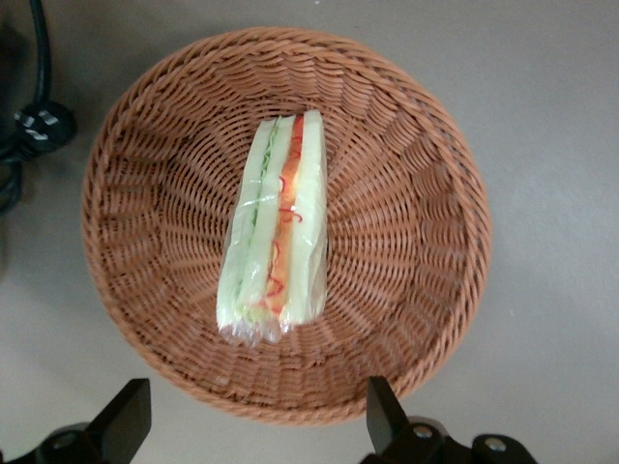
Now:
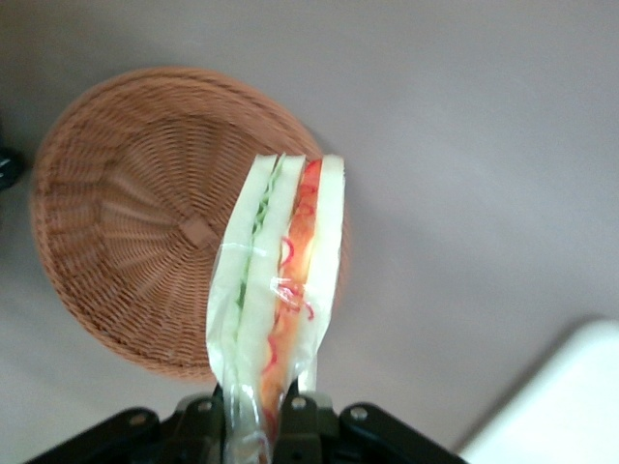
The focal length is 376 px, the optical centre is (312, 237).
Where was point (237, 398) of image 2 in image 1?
moved
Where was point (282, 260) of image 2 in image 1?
moved
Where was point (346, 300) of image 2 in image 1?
hidden
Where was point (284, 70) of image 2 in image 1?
[418, 54]
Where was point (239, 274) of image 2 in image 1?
moved
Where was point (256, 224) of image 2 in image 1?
moved
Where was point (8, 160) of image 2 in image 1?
[55, 120]
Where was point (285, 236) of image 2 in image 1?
moved
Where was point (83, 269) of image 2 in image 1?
[132, 266]
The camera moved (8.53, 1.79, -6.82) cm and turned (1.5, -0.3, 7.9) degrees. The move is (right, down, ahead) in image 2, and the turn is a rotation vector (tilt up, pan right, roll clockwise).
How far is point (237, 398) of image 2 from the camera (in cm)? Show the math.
Match in image 1: it moved, so can't triangulate
Depth by eye ≈ 12.1 cm
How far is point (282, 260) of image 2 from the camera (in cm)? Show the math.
Match in image 1: it moved, so can't triangulate
Depth by eye ≈ 13.7 cm
